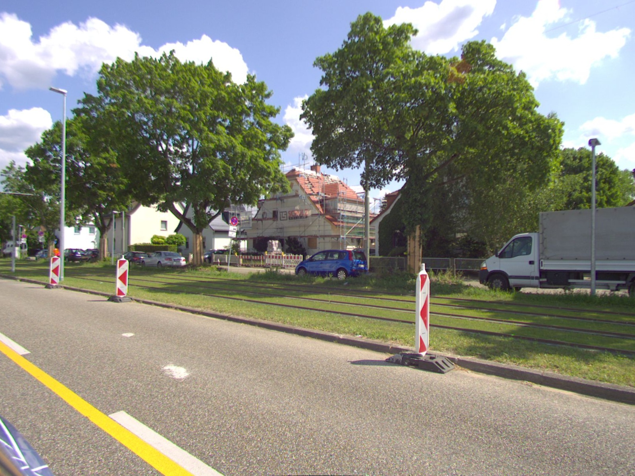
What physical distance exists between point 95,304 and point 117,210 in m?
28.2

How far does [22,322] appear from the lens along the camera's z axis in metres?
7.83

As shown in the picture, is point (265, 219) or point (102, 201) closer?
point (102, 201)

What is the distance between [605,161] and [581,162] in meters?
2.64

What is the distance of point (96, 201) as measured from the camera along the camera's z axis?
37319 millimetres

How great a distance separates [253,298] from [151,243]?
4297cm

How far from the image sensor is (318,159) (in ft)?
59.4

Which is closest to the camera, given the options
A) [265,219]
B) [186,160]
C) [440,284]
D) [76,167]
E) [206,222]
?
[440,284]

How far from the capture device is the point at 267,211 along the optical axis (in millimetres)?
43300

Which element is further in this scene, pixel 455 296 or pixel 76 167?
pixel 76 167

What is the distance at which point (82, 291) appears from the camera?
1425 cm

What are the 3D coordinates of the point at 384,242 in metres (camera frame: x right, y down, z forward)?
(5.64, 0.38, 33.09)

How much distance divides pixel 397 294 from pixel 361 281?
2.93m

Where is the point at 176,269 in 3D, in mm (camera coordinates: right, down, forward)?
(-10203, 2172, 28686)

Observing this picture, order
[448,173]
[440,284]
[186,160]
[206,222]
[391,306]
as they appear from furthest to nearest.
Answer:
1. [186,160]
2. [206,222]
3. [448,173]
4. [440,284]
5. [391,306]

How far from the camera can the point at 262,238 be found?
4399 cm

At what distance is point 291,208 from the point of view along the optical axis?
39.4 metres

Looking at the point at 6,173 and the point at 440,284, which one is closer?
the point at 440,284

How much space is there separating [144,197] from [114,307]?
57.1 ft

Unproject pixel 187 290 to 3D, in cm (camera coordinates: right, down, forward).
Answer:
(-487, 193, 1491)

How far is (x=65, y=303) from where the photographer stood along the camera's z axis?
1097 centimetres

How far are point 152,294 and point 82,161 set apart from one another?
29079 mm

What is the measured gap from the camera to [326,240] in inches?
1478
